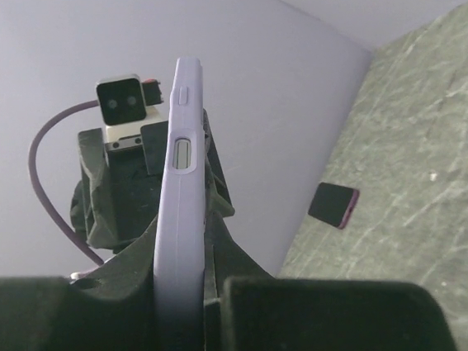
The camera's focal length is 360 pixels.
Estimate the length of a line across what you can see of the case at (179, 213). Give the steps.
Real span ≈ 1.2 cm
Edge pixels: (158, 213), (205, 214)
Apparent span = √((205 - 158)² + (214 - 213)²) = 47 px
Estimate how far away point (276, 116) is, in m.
0.778
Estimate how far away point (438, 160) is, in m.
0.433
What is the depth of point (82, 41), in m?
0.742
